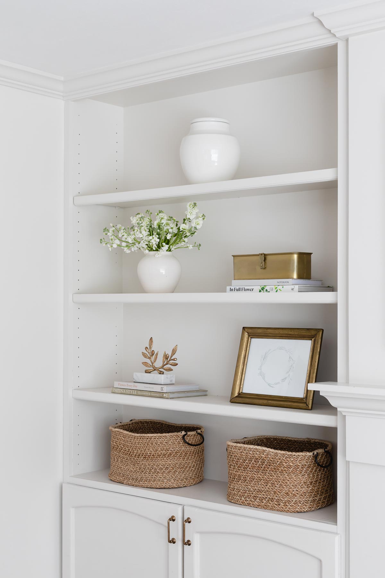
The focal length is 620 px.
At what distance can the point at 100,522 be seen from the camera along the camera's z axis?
234cm

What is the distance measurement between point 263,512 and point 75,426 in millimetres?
876

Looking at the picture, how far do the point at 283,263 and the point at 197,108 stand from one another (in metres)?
0.83

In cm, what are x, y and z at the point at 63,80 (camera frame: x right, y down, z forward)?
(-50, -81, 242)

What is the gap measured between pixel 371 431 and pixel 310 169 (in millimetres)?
947

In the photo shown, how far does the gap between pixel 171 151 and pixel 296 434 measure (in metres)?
1.22

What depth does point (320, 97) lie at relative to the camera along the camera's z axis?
2.17m

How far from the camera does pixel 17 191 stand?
2.33 m

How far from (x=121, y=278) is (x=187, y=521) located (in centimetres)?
107

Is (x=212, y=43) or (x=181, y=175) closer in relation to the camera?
(x=212, y=43)

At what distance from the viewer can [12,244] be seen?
2.31 meters

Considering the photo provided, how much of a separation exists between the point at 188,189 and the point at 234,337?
596 millimetres

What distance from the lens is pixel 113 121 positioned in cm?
265

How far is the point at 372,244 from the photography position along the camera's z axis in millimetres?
1780

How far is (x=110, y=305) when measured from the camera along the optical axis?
2.64m

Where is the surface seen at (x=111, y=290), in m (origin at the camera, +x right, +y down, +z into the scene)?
(-0.34, 0.00, 2.64)

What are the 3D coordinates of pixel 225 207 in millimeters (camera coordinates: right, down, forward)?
(128, -316, 2410)

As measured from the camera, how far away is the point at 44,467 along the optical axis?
7.93ft

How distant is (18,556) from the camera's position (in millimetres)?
2312

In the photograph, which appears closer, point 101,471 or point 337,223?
point 337,223

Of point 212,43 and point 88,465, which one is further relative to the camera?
point 88,465
